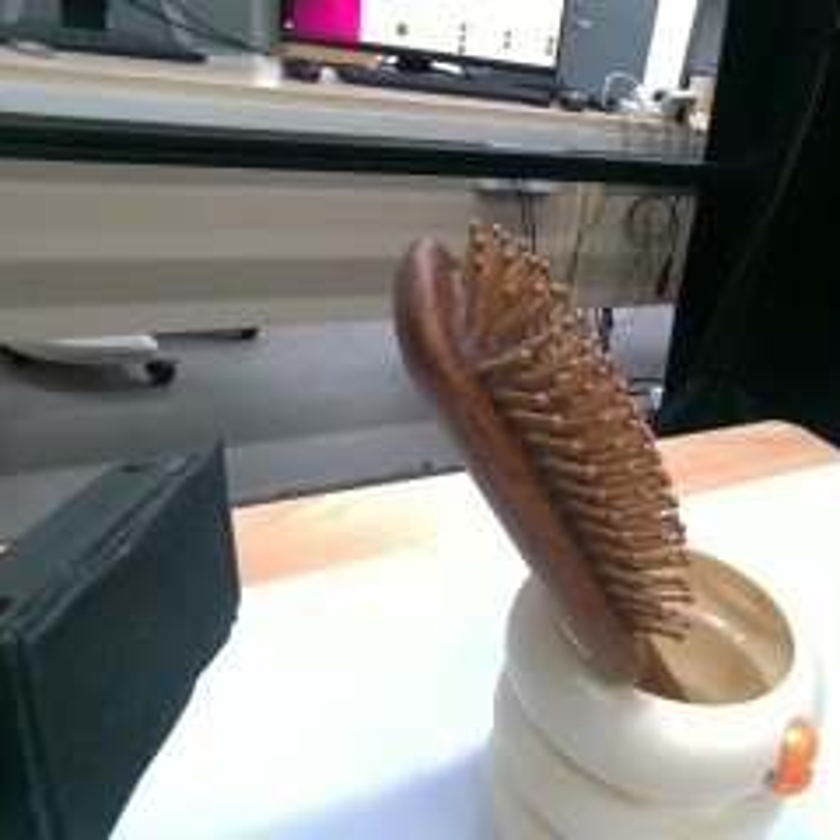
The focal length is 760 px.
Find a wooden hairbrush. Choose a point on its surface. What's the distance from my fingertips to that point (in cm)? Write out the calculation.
Where the fingertips would meet: pixel (573, 470), depth ≈ 11.4 cm
Wooden hairbrush: pixel (537, 411), depth ≈ 16.6 cm
Forward = object depth - fingertip depth = 16.6 - 11.4 = 5.2 cm
Right of the fingertips ≈ -0.4 cm
Down from the fingertips ≈ -0.9 cm
Total distance = √(forward² + right² + down²) = √(5.2² + (-0.4)² + (-0.9)²) = 5.3 cm
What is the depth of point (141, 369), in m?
1.847
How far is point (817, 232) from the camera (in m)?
1.394
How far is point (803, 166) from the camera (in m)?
1.330
